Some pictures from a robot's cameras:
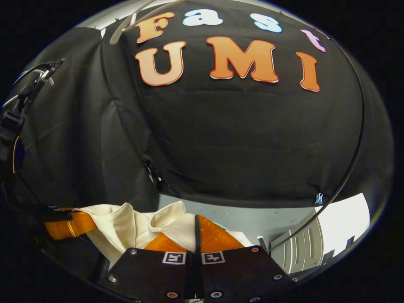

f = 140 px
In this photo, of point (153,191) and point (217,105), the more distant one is point (153,191).
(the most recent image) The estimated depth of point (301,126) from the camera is 63.3cm.
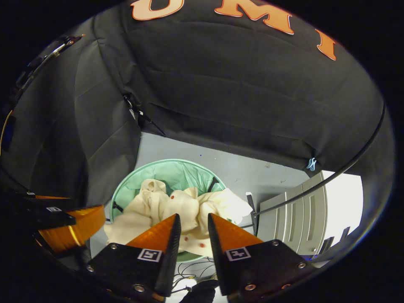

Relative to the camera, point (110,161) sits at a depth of 69.7cm.
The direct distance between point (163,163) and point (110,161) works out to 52.0cm.
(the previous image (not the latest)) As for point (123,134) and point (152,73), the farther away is point (123,134).
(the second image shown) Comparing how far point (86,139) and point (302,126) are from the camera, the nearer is point (86,139).
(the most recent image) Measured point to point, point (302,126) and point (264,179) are 54.4cm apart.
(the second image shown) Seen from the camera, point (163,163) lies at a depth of 42.1cm.
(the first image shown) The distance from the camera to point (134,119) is 77.2cm.
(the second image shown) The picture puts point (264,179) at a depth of 95.3cm.
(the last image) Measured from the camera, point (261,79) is 51.1cm away.
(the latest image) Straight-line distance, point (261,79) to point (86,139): 98.2cm.
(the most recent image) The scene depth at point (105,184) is 67.1cm.
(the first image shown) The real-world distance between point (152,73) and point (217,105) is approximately 45.6cm.
